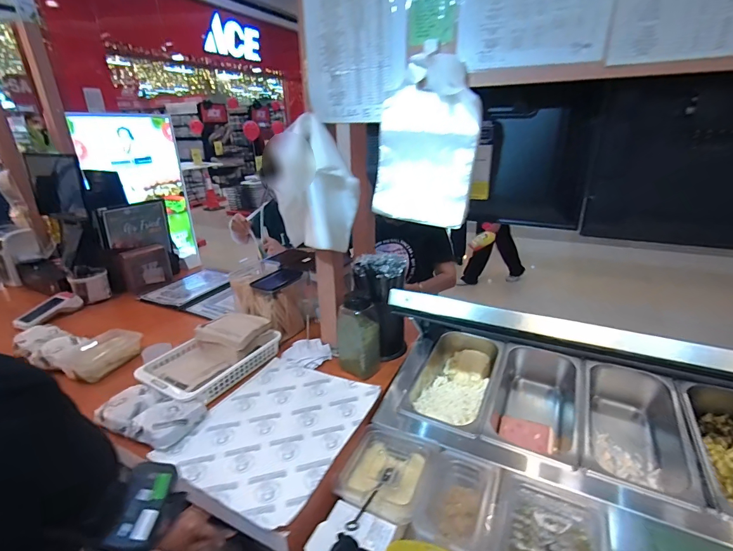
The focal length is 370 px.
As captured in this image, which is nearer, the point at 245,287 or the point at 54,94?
the point at 245,287

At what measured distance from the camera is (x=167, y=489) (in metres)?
0.39

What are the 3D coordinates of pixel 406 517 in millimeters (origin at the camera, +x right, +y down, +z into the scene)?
(66, 397, 613)

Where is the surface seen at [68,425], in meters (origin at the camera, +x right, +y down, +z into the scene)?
(-0.302, 0.152, 0.377)

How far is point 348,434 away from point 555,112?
27.80 inches

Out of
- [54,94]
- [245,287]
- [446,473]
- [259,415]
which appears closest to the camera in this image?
[446,473]

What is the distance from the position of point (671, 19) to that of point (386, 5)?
42.1cm

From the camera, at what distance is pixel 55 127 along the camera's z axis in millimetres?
1575

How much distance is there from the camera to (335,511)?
634mm

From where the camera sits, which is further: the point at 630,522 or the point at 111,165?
the point at 111,165

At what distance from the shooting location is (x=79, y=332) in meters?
1.13

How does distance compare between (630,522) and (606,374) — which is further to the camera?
(606,374)

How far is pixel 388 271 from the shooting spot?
0.92 meters

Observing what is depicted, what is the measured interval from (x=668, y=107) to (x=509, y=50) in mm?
259

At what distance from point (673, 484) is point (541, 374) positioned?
317 millimetres

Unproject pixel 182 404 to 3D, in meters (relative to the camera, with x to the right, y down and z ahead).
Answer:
(-0.379, 0.265, 0.769)

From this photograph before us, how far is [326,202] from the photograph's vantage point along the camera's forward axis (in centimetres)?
81.4

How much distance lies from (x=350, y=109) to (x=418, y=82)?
14.6 cm

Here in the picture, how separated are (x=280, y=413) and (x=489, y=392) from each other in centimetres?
47.3

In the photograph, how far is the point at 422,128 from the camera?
67.3 centimetres

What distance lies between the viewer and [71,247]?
1.38m

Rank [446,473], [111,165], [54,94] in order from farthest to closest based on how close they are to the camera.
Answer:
1. [111,165]
2. [54,94]
3. [446,473]

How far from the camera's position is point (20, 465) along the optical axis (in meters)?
0.35
